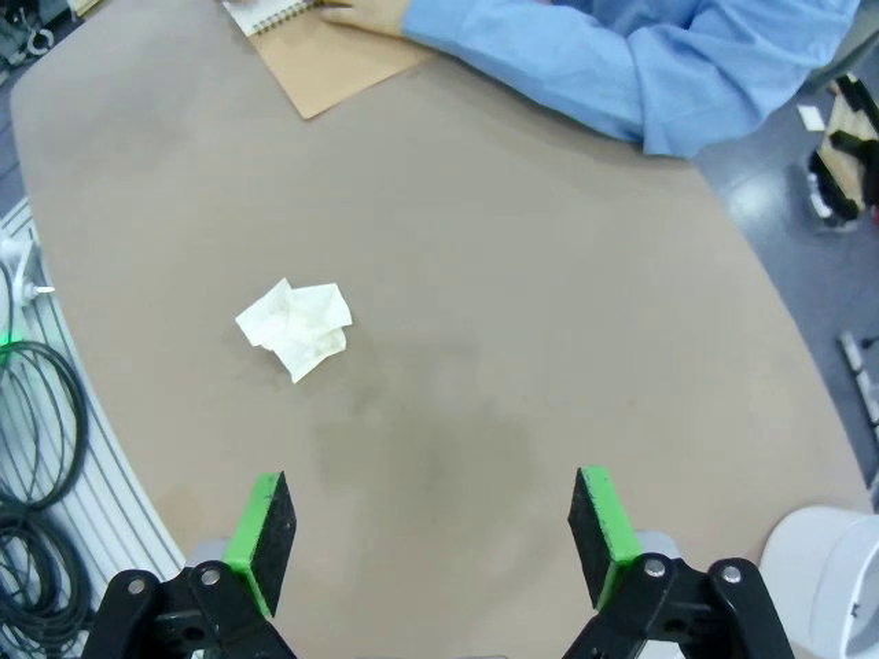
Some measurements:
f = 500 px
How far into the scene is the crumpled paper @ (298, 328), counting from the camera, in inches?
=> 14.5 inches
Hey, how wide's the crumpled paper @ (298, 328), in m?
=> 0.071 metres
